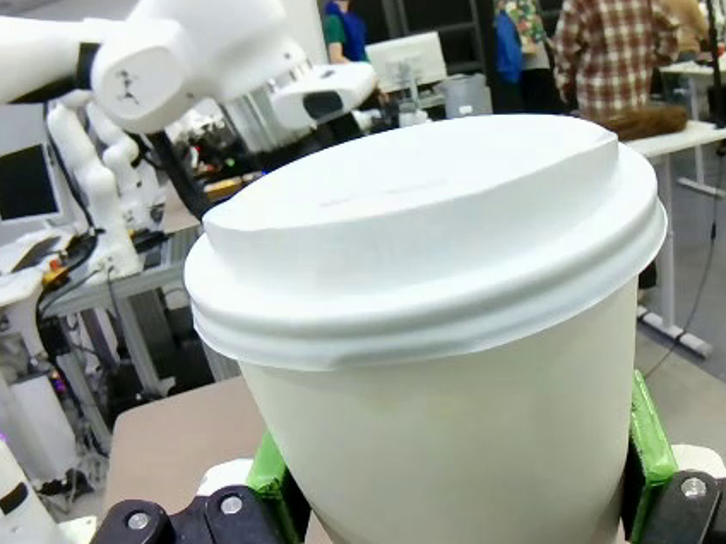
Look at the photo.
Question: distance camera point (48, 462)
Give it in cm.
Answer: approximately 224.9 cm

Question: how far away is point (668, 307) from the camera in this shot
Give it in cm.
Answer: approximately 241.8 cm

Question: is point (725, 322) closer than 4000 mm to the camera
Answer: yep

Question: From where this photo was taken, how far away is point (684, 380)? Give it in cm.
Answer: approximately 209.8 cm

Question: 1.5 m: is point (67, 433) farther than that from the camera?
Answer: yep

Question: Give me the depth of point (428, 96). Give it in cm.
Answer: approximately 518.1 cm

